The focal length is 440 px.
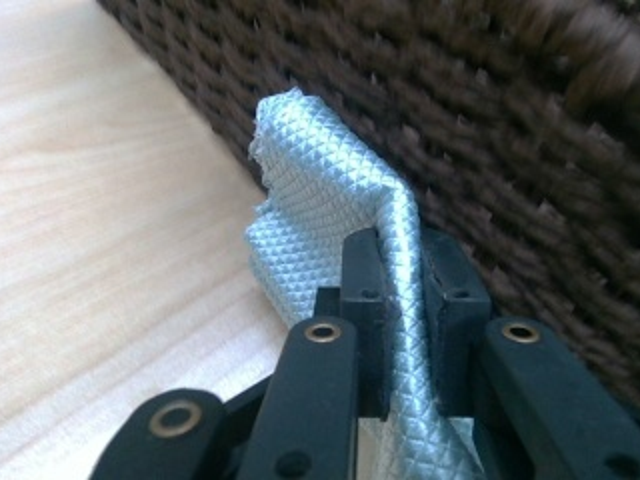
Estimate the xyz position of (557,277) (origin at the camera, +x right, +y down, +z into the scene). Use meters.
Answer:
(0.056, 0.009, 0.098)

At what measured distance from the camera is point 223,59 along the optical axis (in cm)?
16.9

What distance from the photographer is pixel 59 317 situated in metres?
0.159

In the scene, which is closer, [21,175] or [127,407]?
[127,407]

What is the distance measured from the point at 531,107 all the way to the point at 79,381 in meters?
0.155

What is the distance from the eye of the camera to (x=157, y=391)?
148mm

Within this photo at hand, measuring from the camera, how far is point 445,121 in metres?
0.100

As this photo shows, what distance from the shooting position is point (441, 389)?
3.05 inches

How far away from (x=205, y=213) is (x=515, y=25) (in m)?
0.141

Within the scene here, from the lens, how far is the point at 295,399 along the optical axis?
5.8cm

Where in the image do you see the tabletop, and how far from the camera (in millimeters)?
(49, 231), 178 millimeters

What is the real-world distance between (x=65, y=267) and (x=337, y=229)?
112 millimetres

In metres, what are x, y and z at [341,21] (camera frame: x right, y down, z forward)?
(0.005, -0.056, 0.110)

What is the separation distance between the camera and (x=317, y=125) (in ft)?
0.373

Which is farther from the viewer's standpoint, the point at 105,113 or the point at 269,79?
the point at 105,113

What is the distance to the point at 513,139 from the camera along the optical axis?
0.088 m

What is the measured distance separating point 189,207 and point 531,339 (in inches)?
6.08

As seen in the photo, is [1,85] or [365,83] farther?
[1,85]
